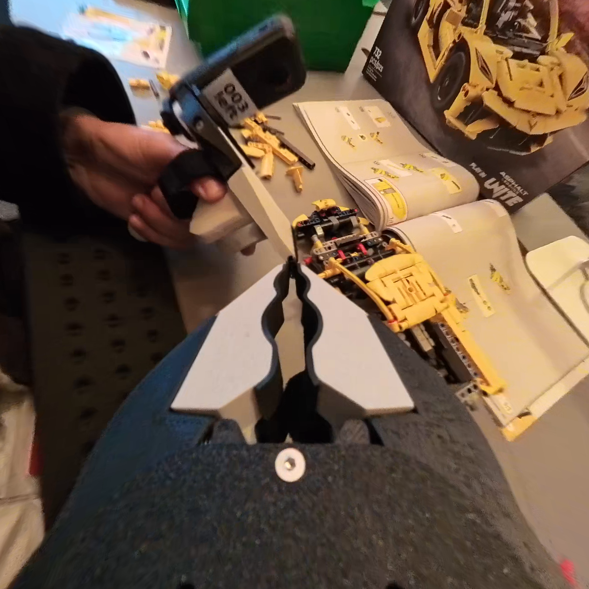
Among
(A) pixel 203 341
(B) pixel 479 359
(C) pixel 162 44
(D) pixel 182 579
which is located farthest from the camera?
(C) pixel 162 44

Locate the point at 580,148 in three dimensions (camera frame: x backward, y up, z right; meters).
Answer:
(-0.304, 0.180, 0.352)

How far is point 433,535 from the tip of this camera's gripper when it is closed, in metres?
0.127

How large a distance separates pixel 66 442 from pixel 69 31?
1.741 ft

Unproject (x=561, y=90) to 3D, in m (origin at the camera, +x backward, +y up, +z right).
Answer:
(-0.298, 0.246, 0.322)

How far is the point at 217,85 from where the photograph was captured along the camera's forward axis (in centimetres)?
19.5

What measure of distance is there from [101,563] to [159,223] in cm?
19.8

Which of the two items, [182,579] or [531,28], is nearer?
[182,579]

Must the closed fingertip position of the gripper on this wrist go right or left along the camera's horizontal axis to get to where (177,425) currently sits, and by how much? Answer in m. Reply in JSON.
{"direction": "left", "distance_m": 0.028}

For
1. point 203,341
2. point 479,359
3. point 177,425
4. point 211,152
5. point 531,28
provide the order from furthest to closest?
1. point 531,28
2. point 479,359
3. point 211,152
4. point 203,341
5. point 177,425

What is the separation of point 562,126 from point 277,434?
19.16 inches

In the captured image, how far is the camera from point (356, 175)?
0.337 meters

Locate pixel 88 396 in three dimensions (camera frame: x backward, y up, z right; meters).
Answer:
(-0.170, -0.070, -0.142)

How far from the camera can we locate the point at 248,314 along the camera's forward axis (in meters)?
0.096

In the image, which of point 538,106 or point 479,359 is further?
point 538,106

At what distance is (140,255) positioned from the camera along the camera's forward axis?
22.6 cm

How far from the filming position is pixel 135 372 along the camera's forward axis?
0.185 metres

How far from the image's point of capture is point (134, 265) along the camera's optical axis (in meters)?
0.219

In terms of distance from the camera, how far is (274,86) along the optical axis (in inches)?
7.97

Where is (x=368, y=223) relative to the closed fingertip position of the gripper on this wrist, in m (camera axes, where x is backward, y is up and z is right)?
(-0.171, 0.078, 0.098)

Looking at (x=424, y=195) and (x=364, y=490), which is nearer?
(x=364, y=490)

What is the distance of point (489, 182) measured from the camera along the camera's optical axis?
0.389 metres

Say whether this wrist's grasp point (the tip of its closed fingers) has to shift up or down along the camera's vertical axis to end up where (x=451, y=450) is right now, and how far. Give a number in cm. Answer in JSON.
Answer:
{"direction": "down", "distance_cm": 5.0}

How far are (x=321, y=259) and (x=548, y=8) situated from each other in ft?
1.284

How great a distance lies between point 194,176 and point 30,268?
15.9cm

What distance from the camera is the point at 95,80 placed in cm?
18.5

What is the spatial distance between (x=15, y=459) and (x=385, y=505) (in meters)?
0.245
